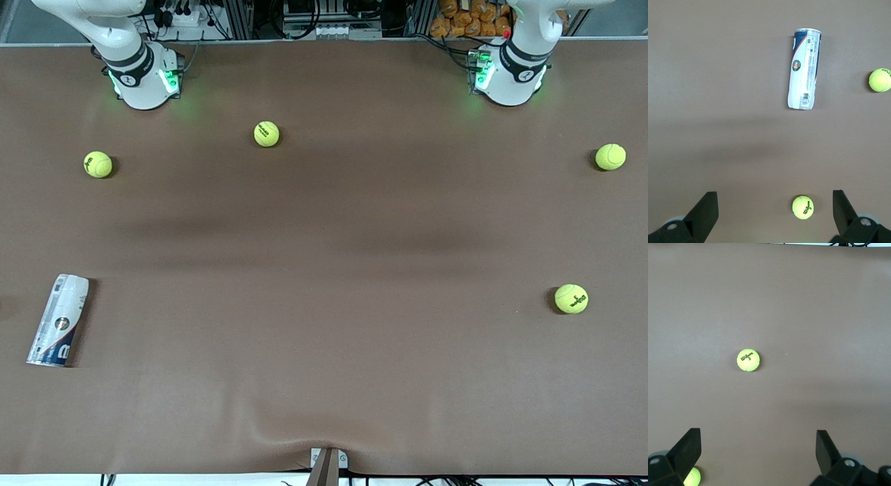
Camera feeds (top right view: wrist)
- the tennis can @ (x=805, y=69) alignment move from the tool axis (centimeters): 5.9 right; 15.8 up
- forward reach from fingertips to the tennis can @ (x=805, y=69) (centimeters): 37.6
